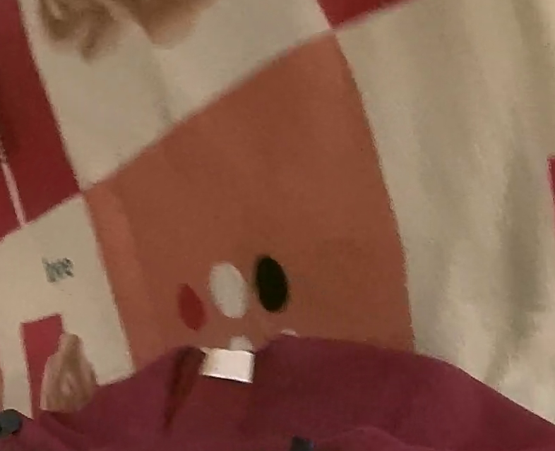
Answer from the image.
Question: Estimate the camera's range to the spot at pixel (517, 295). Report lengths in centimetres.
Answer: 17.3

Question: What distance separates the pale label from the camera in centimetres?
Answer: 26.4

